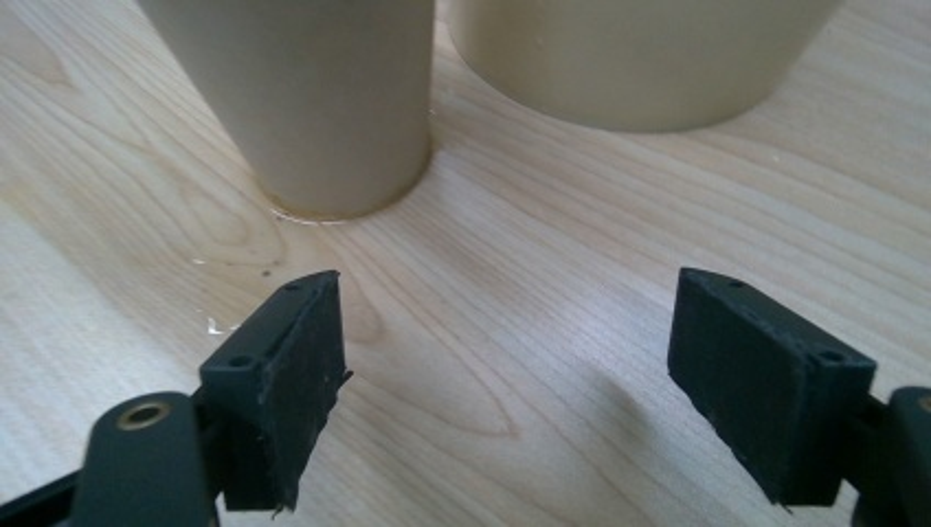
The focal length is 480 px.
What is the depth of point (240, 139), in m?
0.117
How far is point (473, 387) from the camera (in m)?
0.115
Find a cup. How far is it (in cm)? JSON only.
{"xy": [622, 64], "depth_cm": 13.8}
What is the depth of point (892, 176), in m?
0.151
